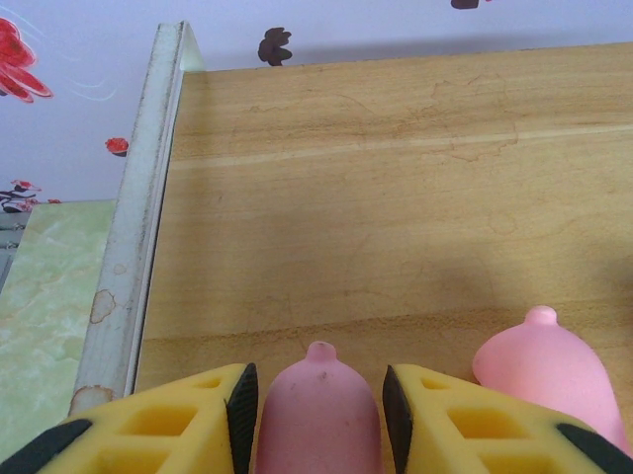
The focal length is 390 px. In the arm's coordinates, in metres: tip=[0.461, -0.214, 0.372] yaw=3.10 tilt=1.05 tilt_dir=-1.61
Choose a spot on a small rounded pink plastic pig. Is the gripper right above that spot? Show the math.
Small rounded pink plastic pig: at (319, 429)
Where the gripper would land: (321, 358)
Gap right in the image ~ 0.000 m
Gap up in the image ~ -0.016 m
Image right, in the arm's axes = (cos(yaw), sin(yaw)) = (cos(3.10), sin(3.10)) = (-0.999, 0.042)
Image up, in the arm's axes = (-sin(yaw), cos(yaw)) = (-0.042, -0.999)
Move = gap right * image right + gap up * image up = 0.000 * (-0.999, 0.042) + (-0.016) * (-0.042, -0.999) = (0.001, 0.016) m
New position = tip + move = (0.461, -0.214) + (0.001, 0.016) = (0.462, -0.198) m
Length of the move = sqrt(0.001**2 + 0.016**2) = 0.016 m
Lined up (within 0.02 m)? 0.016 < 0.02, so yes
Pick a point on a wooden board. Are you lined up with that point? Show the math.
Wooden board: at (386, 209)
Where the gripper would land: (321, 358)
Gap right in the image ~ 0.023 m
Gap up in the image ~ 0.057 m
Image right, in the arm's axes = (cos(yaw), sin(yaw)) = (cos(3.10), sin(3.10)) = (-0.999, 0.042)
Image up, in the arm's axes = (-sin(yaw), cos(yaw)) = (-0.042, -0.999)
Move = gap right * image right + gap up * image up = 0.023 * (-0.999, 0.042) + 0.057 * (-0.042, -0.999) = (-0.025, -0.056) m
New position = tip + move = (0.461, -0.214) + (-0.025, -0.056) = (0.436, -0.270) m
Length of the move = sqrt((-0.025)**2 + (-0.056)**2) = 0.061 m
Lined up (within 0.02 m)? 0.061 >= 0.02, so no
